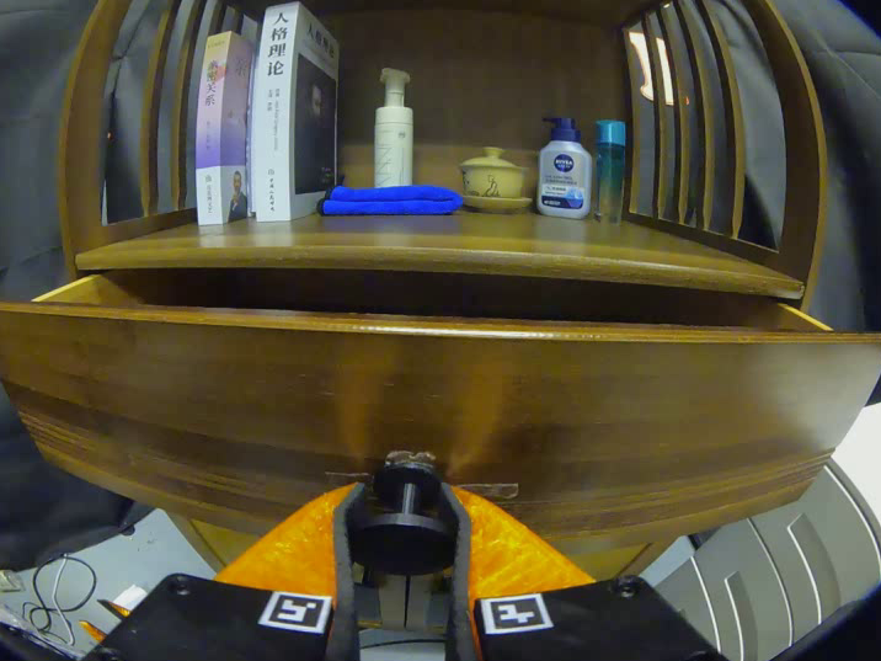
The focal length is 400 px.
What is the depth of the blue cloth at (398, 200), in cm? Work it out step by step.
Actual size ≈ 13.0 cm
Endpoints: (326, 200), (462, 200)
Size in pixels = 462 - 326 = 136 px
Distance = focal length × actual size / size in pixels = 400 × 13.0 / 136 = 38.2 cm
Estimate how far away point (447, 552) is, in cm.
9.9
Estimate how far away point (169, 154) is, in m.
0.323
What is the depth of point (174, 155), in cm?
31.8
